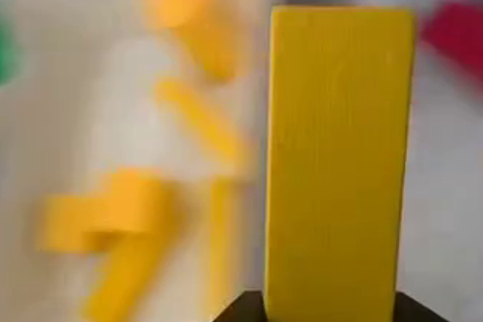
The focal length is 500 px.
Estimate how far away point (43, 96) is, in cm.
25.9
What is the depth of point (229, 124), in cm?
24.7
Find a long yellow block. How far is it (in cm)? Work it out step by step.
Location: (342, 46)
Edge pixels: (266, 207), (399, 211)
Span in the image = √((399 - 266)² + (211 - 207)²) = 133 px
Real span ≈ 2.4 cm
Depth = focal length · real span / span in the image = 500 · 2.4 / 133 = 9.0 cm
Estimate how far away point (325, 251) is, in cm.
9.0
